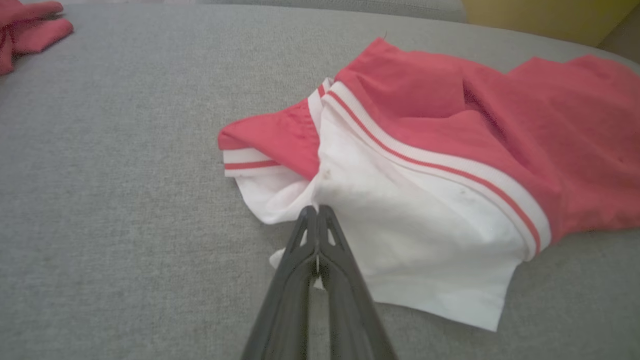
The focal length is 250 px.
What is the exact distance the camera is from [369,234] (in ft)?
0.379

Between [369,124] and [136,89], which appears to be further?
[136,89]

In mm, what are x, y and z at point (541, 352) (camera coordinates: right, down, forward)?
(121, 94, 128)

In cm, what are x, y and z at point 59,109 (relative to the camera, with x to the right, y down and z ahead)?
(-18.3, -4.9, 16.7)

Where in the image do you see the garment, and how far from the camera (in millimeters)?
(399, 221), 112 millimeters

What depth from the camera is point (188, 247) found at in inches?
5.04

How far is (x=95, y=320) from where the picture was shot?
107 millimetres

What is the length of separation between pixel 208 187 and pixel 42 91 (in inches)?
6.38

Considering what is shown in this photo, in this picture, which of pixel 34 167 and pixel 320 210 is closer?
pixel 320 210

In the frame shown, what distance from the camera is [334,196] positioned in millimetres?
107

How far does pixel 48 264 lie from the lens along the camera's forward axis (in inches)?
4.50

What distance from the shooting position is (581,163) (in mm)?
162

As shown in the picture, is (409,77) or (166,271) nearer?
(166,271)

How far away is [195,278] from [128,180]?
0.239 feet

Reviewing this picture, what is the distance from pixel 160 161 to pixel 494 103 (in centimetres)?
20.6

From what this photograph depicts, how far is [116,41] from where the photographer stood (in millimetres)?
225

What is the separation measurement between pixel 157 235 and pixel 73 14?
30.2cm

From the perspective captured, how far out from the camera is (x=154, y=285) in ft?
0.384
